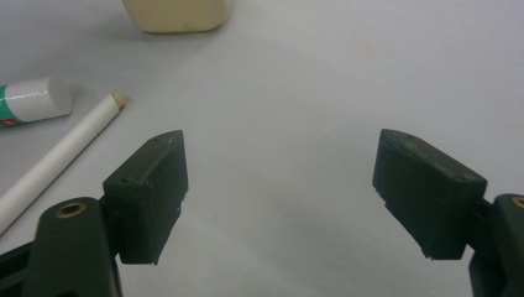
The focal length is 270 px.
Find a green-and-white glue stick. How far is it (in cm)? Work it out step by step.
Position in the image: (30, 98)
Endpoints: (30, 81), (37, 120)
Apparent size = sqrt((37 - 30)^2 + (120 - 81)^2) = 40 px
Physical size: about 2.5 cm
Depth = focal length * physical size / apparent size = 270 * 2.5 / 40 = 16.9 cm
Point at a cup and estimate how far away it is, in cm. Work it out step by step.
Position in the image: (176, 15)
Endpoints: (130, 16), (228, 16)
Apparent size = 228 - 130 = 98 px
Physical size: about 7.8 cm
Depth = focal length * physical size / apparent size = 270 * 7.8 / 98 = 21.5 cm
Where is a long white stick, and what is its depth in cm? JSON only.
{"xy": [62, 154], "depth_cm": 16.0}
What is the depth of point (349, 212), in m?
0.146
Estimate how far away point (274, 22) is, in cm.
23.5
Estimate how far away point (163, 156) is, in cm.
8.0
